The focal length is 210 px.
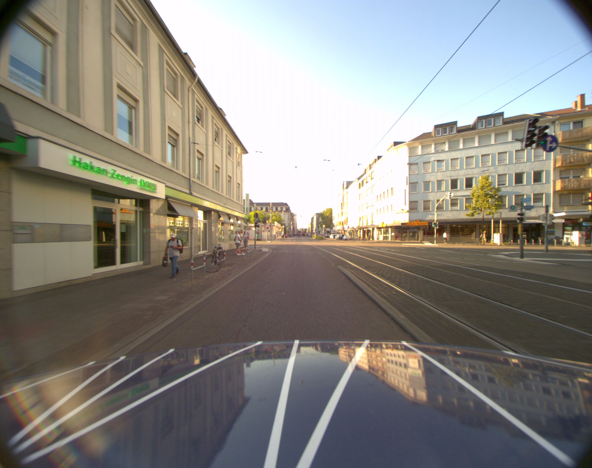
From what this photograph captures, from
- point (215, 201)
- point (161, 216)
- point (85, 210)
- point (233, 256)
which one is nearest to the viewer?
point (85, 210)

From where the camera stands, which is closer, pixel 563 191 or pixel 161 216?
pixel 161 216

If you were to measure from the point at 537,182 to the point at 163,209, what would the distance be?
151 feet

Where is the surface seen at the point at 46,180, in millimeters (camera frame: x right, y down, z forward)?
(-6345, -1416, 5270)

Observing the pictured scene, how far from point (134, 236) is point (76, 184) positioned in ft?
12.0

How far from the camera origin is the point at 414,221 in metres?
33.9

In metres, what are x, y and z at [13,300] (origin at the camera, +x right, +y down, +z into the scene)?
(-6.59, 1.48, 4.83)

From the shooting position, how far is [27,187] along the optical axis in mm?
5072

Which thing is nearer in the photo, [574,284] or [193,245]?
[574,284]

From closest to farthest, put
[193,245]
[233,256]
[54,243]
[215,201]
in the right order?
[54,243]
[193,245]
[233,256]
[215,201]

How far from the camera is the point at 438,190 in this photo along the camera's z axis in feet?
125

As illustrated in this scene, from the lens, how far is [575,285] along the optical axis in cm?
645

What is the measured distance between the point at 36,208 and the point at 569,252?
3022 cm

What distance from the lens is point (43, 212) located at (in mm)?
5402

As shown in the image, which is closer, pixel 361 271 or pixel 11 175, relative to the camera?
pixel 11 175

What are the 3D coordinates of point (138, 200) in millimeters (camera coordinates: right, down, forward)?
(-6521, -1461, 8556)

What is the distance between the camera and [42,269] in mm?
5387

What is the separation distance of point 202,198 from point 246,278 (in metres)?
8.74

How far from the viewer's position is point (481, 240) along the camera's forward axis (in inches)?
1151

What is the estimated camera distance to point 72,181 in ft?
17.9

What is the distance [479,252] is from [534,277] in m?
12.3

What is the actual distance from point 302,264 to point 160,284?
244 inches

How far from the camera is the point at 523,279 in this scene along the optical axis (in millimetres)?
6942
